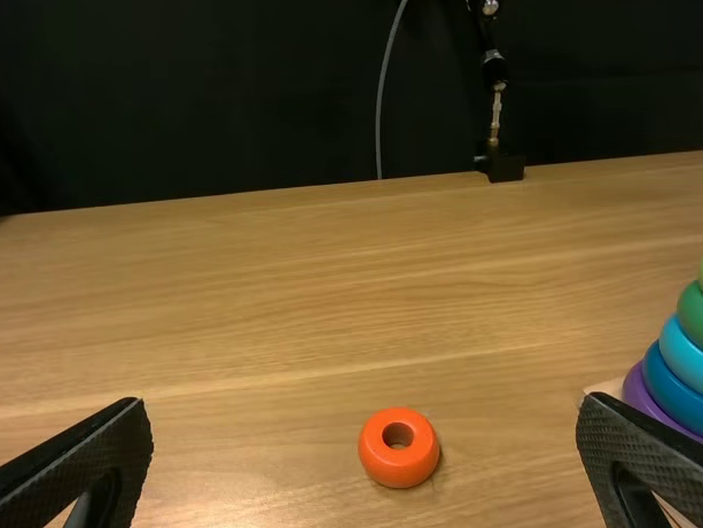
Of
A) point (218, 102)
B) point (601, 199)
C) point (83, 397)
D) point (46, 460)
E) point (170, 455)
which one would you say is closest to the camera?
point (46, 460)

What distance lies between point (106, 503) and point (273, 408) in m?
0.225

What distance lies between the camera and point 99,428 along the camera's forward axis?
70mm

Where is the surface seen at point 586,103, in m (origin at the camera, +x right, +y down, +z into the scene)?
(0.391, -0.267, 0.734)

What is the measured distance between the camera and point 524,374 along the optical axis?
297 mm

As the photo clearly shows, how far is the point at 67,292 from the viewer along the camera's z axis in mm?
418

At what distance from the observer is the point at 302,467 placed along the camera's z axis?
24.8 cm

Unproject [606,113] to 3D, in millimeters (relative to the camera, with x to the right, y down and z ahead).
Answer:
(430, -255, 743)

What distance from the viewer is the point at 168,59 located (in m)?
0.610

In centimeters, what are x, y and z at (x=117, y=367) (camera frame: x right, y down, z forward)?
(-17.0, 7.5, 32.6)

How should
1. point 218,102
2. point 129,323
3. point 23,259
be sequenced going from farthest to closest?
point 218,102
point 23,259
point 129,323

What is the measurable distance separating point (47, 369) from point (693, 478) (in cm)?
38.4

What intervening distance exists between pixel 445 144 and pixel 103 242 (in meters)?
0.503

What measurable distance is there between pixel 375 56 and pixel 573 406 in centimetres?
53.8

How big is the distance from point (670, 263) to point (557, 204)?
14.5 centimetres

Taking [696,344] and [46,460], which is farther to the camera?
[696,344]

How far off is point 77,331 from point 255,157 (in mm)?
401

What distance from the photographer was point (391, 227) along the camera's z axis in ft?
1.614

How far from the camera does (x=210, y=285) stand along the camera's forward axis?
0.413 meters

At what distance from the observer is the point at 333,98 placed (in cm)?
65.9

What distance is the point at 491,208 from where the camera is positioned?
1.710 ft

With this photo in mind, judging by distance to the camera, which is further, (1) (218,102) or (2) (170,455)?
(1) (218,102)

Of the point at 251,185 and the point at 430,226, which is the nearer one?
the point at 430,226
